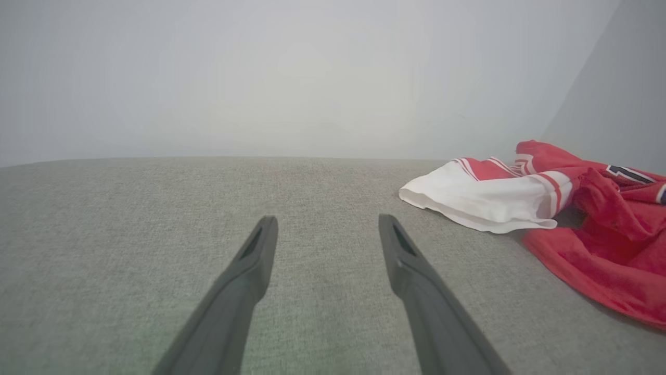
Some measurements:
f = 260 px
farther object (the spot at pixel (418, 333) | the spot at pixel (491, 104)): The spot at pixel (491, 104)
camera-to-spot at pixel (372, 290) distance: 16.5 cm
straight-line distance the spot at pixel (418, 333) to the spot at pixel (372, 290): 10.1 cm
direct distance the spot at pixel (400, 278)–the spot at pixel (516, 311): 14.2 cm
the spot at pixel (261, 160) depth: 30.1 cm
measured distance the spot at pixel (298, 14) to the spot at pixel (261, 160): 23.9 cm
